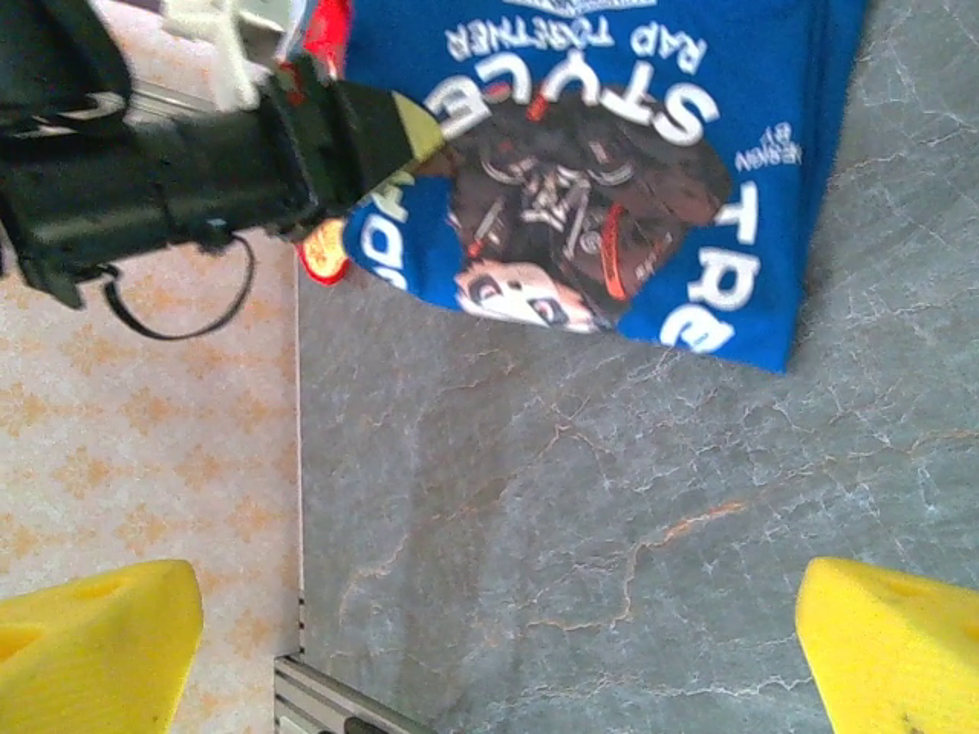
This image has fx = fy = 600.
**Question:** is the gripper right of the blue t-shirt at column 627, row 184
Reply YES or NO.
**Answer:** NO

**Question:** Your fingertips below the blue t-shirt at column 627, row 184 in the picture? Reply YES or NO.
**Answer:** YES

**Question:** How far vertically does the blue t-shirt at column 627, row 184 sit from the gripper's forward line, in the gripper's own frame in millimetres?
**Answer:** 19 millimetres up

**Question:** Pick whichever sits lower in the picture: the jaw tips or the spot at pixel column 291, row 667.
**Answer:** the spot at pixel column 291, row 667

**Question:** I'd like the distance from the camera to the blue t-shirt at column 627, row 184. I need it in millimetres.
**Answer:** 313 millimetres

